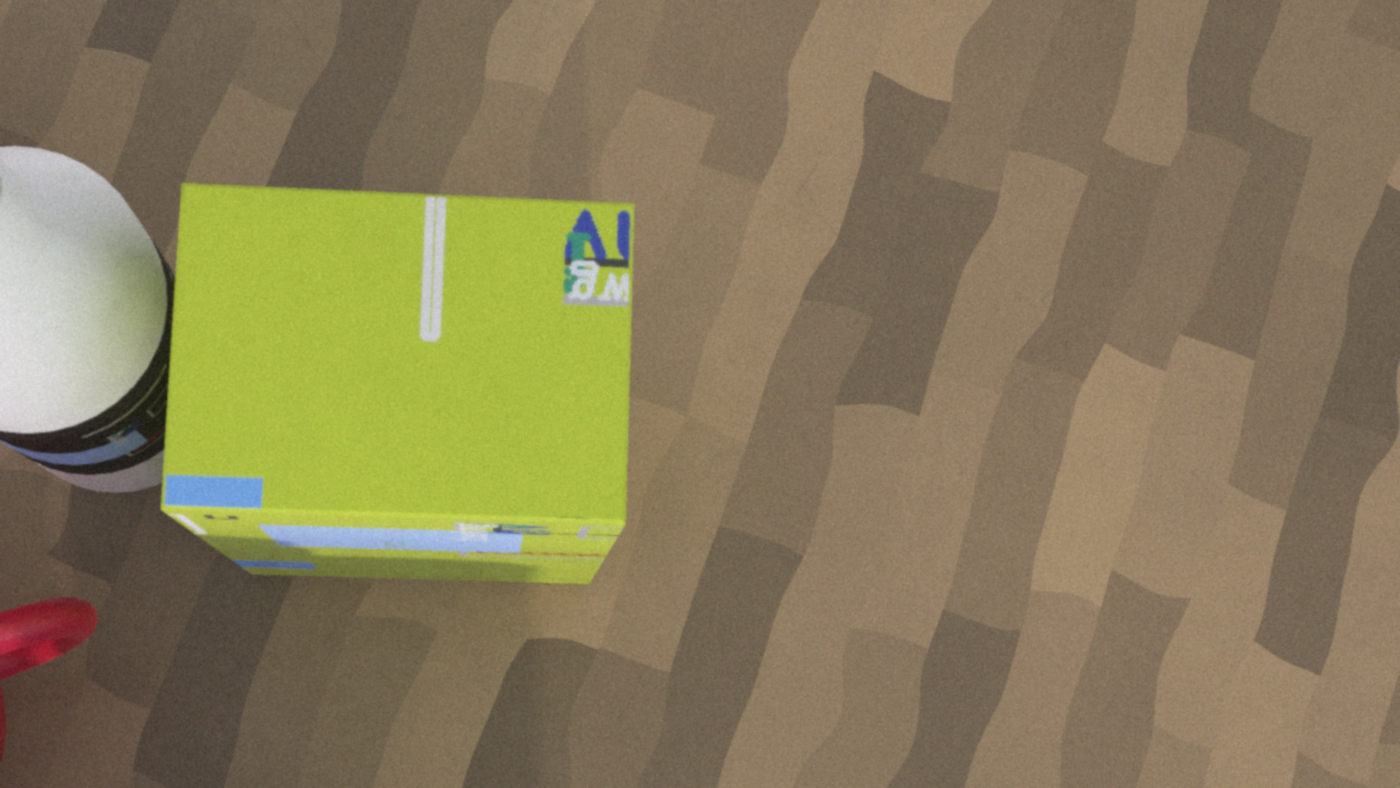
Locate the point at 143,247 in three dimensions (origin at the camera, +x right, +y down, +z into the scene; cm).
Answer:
(-12.1, -3.2, 46.3)

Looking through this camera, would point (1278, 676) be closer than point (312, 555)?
No

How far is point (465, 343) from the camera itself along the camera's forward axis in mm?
438

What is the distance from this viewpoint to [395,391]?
0.435 m

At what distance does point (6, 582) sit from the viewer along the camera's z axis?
0.584 metres

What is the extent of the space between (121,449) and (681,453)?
0.160 metres

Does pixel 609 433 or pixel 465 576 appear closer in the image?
pixel 609 433

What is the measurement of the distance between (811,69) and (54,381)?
0.870ft

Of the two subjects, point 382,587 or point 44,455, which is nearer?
point 44,455

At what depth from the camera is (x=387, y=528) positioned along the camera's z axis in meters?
0.456

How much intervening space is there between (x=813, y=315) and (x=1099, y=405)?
0.288 ft

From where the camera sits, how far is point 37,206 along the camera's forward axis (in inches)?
16.48

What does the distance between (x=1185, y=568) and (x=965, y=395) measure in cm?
8.1

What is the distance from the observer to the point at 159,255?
0.489 meters

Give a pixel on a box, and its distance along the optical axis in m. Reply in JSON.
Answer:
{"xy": [400, 382], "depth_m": 0.436}

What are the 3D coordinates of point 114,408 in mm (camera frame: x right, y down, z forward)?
(-133, 3, 484)

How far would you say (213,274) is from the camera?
435 mm

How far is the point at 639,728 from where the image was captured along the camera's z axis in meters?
0.594
